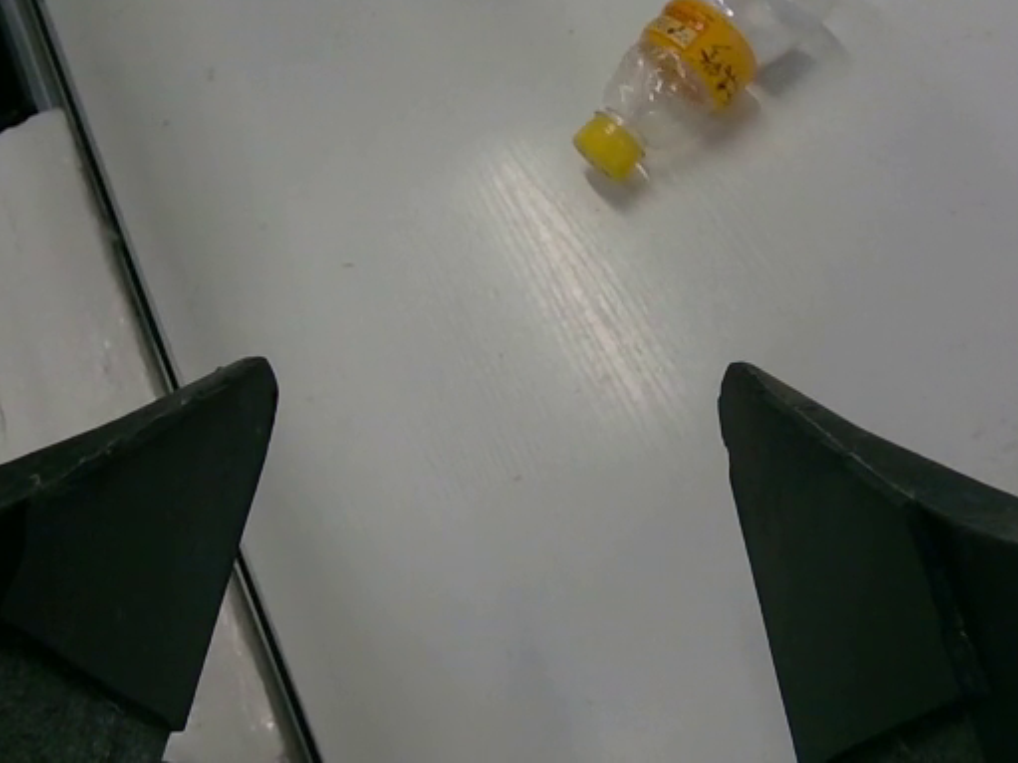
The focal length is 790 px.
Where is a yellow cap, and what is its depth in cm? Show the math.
Position in the image: (610, 146)
Edge pixels: (587, 124), (633, 170)
Apparent size = sqrt((633 - 587)^2 + (170 - 124)^2) = 65 px
Actual size ≈ 3.2 cm
Depth = focal length * actual size / apparent size = 790 * 3.2 / 65 = 38.9 cm
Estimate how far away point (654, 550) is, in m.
0.35
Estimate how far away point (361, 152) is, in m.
0.44
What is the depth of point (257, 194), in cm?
44.5
